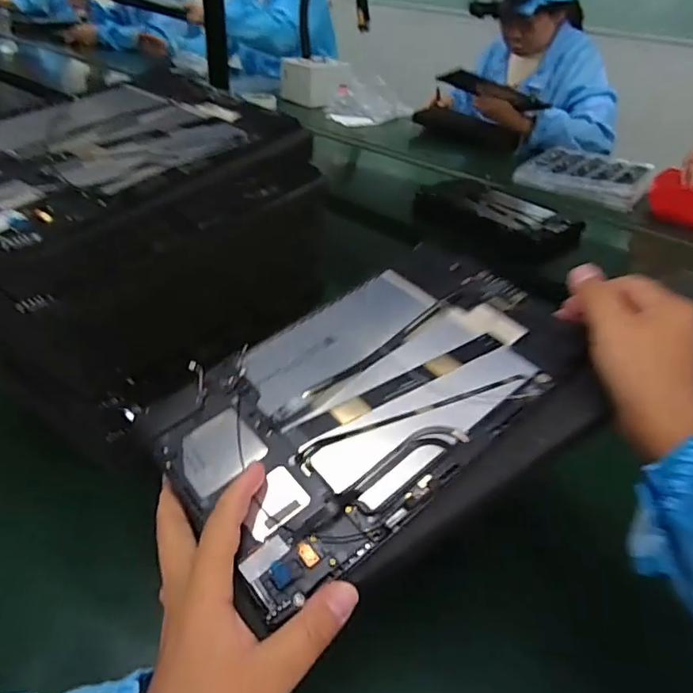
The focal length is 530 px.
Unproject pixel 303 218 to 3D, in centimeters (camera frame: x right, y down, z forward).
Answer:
(-4.0, -12.0, 49.7)

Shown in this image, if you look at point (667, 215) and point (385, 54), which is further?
point (385, 54)

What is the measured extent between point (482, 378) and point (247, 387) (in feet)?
0.456

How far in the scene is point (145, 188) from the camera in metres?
0.309

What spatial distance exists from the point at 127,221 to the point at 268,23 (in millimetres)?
1603

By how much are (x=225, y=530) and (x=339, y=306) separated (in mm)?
171

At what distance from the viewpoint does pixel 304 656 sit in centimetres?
21.3

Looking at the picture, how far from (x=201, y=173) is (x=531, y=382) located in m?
0.240

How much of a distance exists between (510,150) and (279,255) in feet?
3.286

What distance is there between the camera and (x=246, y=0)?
1771mm

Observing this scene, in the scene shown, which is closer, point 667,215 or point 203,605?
point 203,605

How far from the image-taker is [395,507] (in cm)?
25.6

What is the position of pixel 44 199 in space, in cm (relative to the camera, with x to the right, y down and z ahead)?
(-16.6, -8.1, 29.0)

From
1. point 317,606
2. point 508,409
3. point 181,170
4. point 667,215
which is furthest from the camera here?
point 667,215

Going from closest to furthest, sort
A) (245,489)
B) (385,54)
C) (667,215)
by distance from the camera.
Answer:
(245,489) → (667,215) → (385,54)

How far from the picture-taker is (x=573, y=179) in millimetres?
995

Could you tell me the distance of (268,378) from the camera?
1.053 ft

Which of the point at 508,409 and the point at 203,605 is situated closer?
the point at 203,605

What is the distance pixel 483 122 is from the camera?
1.268 m

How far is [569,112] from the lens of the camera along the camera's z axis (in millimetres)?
1213

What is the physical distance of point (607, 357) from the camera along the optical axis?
0.278m

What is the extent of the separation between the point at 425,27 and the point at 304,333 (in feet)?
4.651

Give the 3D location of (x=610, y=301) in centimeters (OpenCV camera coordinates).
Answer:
(14.3, -2.5, 28.6)
